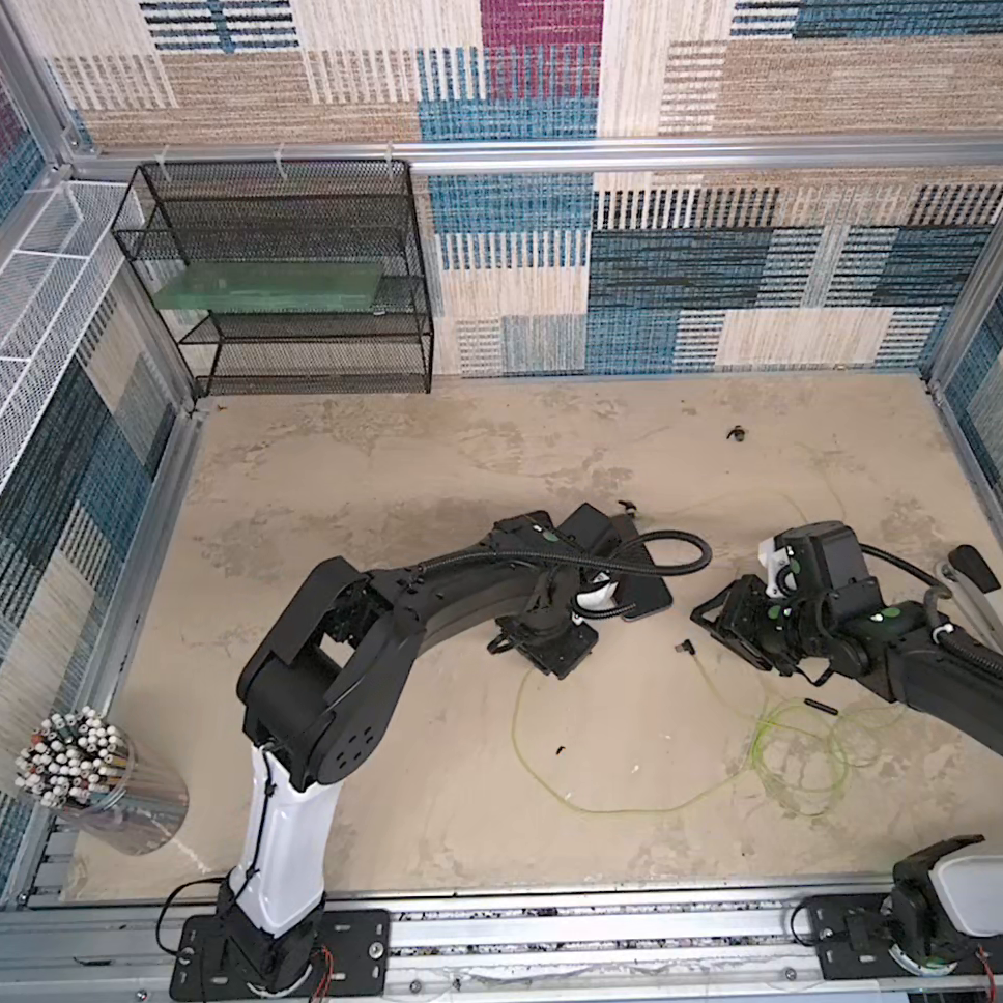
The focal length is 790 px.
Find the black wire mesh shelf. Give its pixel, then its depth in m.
(286, 277), 1.083 m
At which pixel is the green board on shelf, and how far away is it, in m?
(180, 286), 1.031 m
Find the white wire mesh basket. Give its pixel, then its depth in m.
(24, 359), 0.727 m
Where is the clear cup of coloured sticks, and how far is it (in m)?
(77, 764), 0.683 m
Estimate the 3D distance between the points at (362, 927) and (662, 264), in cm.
89.0
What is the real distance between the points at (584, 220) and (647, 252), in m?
0.106
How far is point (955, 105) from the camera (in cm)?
93.8
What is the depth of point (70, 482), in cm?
96.8
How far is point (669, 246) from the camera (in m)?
1.097
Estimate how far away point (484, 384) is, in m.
1.262
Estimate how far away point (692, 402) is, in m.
1.211
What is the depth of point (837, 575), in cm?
70.3
